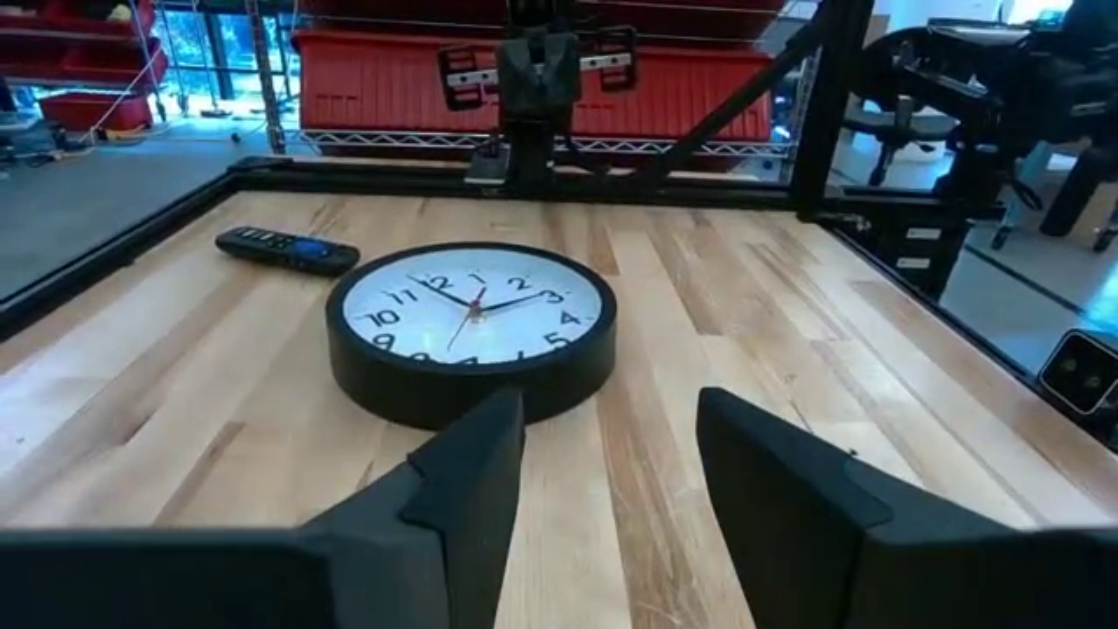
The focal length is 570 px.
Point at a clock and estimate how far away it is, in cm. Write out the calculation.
Position in the image: (463, 320)
Edge pixels: (328, 346), (614, 321)
Size in pixels = √((614 - 328)² + (346 - 321)²) = 287 px
True size ≈ 20.7 cm
Distance from the camera = focal length · true size / size in pixels = 570 · 20.7 / 287 = 41.1 cm
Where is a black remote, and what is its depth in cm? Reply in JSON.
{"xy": [304, 254], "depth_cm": 56.3}
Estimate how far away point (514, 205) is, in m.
0.820
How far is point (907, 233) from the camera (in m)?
0.820
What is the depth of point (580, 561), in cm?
29.1
